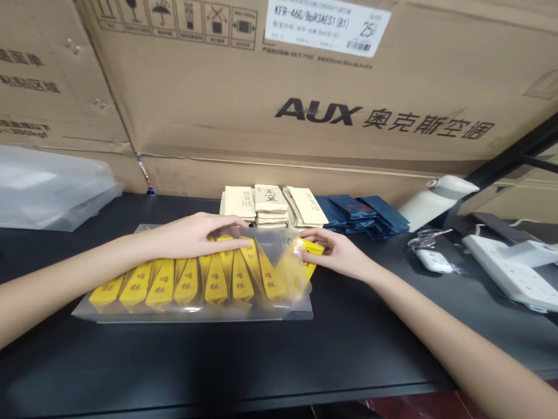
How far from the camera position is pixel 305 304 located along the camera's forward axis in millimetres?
218

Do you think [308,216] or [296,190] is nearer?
[308,216]

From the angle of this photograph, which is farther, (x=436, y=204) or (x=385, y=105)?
(x=436, y=204)

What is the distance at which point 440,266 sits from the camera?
0.368 meters

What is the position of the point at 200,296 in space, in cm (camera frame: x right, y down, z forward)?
(-8.5, 12.5, 19.0)

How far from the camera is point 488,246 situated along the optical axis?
44.5 centimetres

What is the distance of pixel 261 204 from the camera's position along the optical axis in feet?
1.015

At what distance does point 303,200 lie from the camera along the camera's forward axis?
371 mm

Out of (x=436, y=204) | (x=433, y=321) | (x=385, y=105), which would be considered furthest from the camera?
(x=436, y=204)

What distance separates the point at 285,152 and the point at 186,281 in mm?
320

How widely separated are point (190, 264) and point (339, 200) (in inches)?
13.55

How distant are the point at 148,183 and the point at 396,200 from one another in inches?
23.25

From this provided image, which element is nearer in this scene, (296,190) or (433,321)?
(433,321)

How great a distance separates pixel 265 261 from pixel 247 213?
11.6cm

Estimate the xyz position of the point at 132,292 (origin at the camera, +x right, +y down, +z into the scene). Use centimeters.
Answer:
(-15.6, 11.6, 18.1)

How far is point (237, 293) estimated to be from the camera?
0.656 feet

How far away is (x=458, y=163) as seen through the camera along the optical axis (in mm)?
426

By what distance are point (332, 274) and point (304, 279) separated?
69 mm

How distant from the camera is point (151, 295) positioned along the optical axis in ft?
0.592

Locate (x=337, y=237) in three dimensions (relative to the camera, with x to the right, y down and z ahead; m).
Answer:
(0.090, 0.058, 0.297)

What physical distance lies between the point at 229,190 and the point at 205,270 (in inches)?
8.54

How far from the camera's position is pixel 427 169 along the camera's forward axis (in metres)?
0.428

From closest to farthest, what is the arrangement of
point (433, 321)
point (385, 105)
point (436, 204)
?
1. point (433, 321)
2. point (385, 105)
3. point (436, 204)
